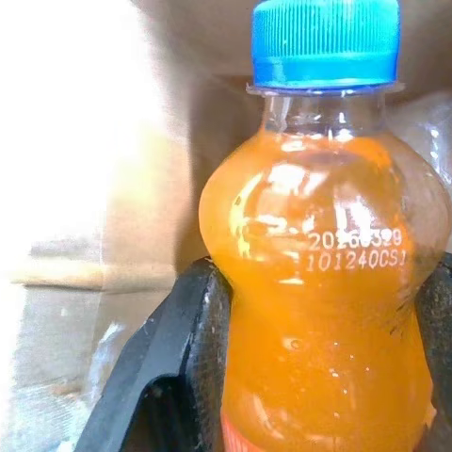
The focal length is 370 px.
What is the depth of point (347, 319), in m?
0.079
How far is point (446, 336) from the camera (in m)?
0.077
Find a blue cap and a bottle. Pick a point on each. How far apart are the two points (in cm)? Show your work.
Blue cap: pixel (311, 44), depth: about 6.8 cm
Bottle: pixel (326, 221), depth: about 7.2 cm
Offset in the image plane: about 3.2 cm
Depth offset = 7.2 - 6.8 = 0.4 cm
Straight-line distance = sqrt(offset in the image plane^2 + depth offset^2) = sqrt(3.2^2 + 0.4^2) = 3.2 cm
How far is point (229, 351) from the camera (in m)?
0.091
